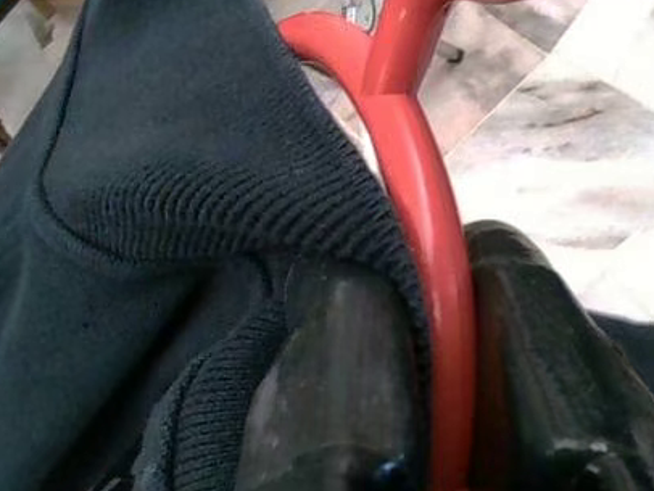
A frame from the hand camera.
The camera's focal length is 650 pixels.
**How far does the camera sit from the spot at (641, 276) in cm? Number only.**
83.3

**the spot at (289, 89) vs the spot at (501, 166), which is further away**
spot at (501, 166)

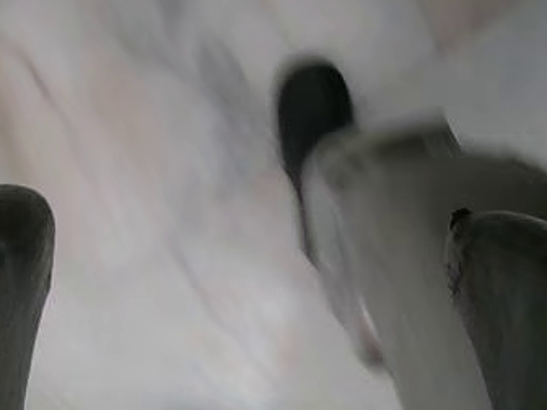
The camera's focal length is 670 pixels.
**How far does the camera sit from the spot at (181, 95) in cm? Number only.**
60.9

**the spot at (0, 230) vs the spot at (210, 127), which is further away**
spot at (210, 127)

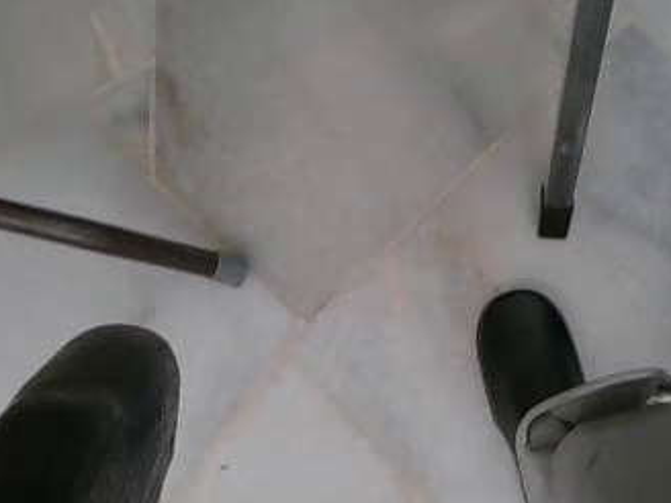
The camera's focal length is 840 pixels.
**How far does the camera sit from the spot at (287, 291) in cm? Number only.**
64.7

**the spot at (27, 483) vs the spot at (655, 156), which is further away**
spot at (655, 156)

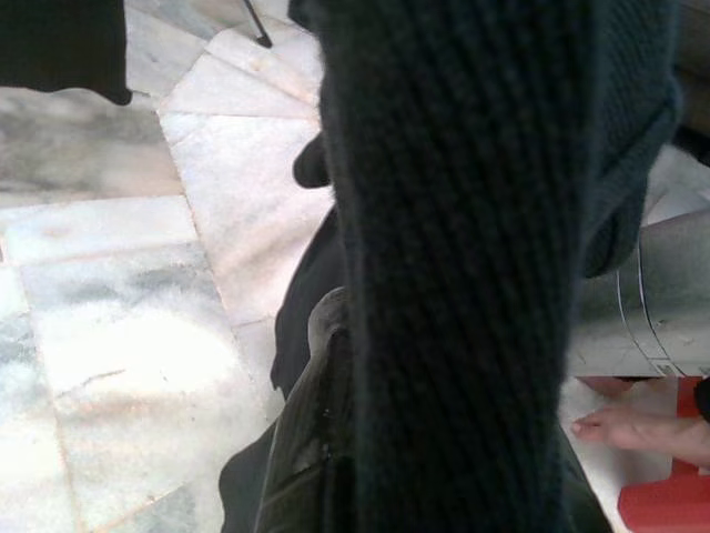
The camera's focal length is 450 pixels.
**How far does the camera sit from the spot at (624, 323) in cm? Number only.**
26.5

**the spot at (53, 104) vs the spot at (47, 512), which is further away**
spot at (53, 104)

